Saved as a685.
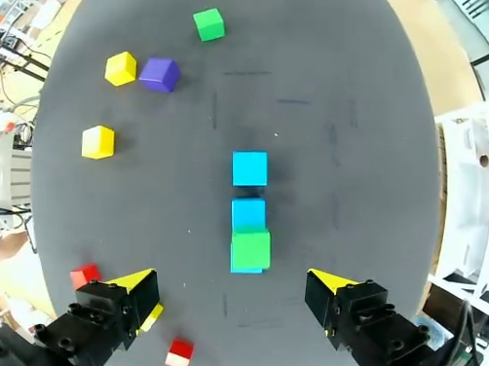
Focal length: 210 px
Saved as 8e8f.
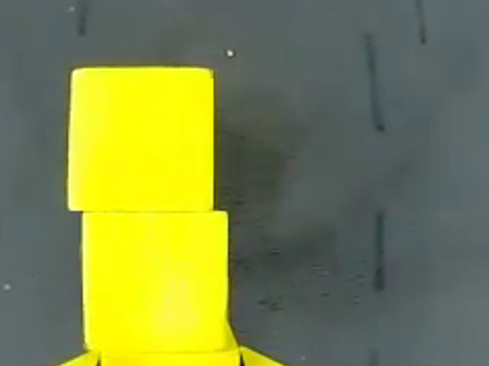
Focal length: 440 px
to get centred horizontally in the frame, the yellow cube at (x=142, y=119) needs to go right.
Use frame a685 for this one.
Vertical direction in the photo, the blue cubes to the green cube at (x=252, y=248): down.
